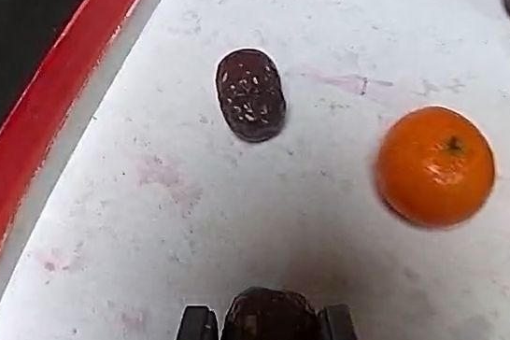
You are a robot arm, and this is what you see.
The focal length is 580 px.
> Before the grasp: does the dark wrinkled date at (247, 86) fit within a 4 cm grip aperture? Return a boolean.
true
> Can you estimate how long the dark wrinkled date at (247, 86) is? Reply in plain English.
Probably 2.8 cm.
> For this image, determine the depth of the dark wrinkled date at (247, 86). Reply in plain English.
The depth is 16.5 cm.
